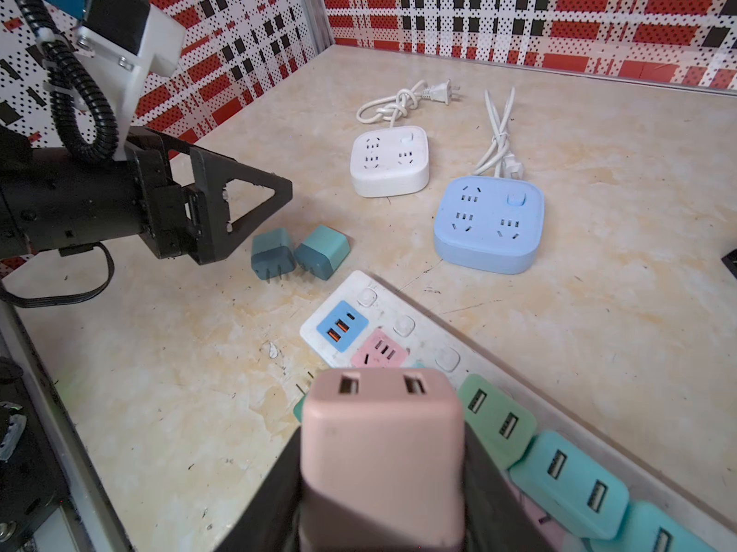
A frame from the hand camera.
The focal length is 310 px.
(1) Give a pixel on a pink plug, and its distance along the optical axis in m.
Solution: <378, 420>, 0.076m
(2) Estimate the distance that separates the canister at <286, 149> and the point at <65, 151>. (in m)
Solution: canister not visible
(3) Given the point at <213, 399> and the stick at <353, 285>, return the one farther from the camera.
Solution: not in view
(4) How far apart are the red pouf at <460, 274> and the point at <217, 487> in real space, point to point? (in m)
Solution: not visible
(5) the point at <253, 47> vs the pink socket at <378, 351>, which is further away
Solution: the point at <253, 47>
